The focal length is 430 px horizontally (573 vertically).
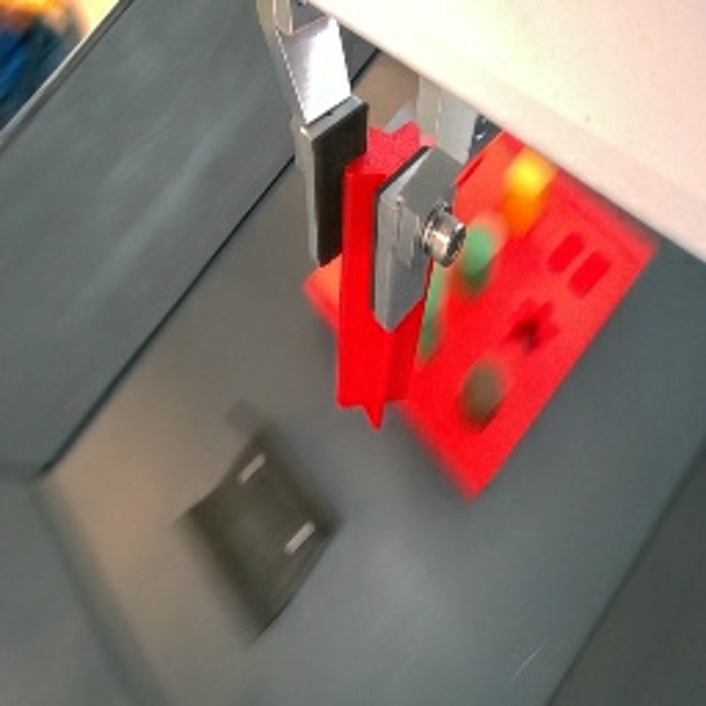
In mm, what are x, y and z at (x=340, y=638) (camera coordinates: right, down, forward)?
(-4, 205, 410)

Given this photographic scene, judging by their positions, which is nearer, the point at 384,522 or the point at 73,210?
the point at 384,522

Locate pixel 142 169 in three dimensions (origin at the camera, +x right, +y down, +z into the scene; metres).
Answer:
(-0.233, -0.158, 0.489)

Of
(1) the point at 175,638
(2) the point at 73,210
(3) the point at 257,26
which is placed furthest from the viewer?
(3) the point at 257,26

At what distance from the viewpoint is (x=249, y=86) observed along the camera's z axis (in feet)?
1.688

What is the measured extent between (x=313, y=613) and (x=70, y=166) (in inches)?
17.28

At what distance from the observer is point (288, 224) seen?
0.529 m

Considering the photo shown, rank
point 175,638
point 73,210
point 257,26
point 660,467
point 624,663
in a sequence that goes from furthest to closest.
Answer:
point 257,26 → point 73,210 → point 175,638 → point 660,467 → point 624,663

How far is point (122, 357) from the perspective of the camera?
515 mm

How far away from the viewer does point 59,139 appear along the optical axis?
457 millimetres

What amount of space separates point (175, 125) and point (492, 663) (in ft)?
1.750

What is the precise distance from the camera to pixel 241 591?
0.406 meters

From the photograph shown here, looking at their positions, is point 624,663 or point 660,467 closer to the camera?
point 624,663

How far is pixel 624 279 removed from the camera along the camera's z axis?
389 mm

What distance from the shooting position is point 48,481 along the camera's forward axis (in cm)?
50.9

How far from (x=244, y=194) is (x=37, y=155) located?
0.217m

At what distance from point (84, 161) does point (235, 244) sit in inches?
6.87

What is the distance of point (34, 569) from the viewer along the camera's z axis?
1.476 ft

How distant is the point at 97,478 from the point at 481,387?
436 millimetres

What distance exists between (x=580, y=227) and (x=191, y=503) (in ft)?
1.480

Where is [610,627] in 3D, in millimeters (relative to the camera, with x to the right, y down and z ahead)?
(225, 175, 361)

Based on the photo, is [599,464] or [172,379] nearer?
[599,464]

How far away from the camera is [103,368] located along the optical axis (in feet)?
1.673
